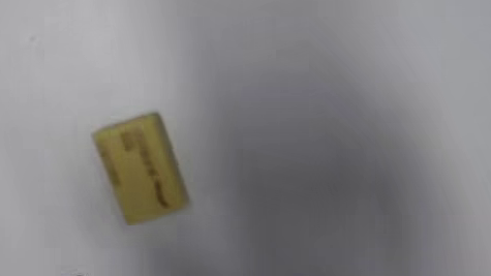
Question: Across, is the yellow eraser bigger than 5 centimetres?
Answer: No.

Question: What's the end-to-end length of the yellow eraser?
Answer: 3 centimetres.

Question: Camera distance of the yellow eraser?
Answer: 16 centimetres.

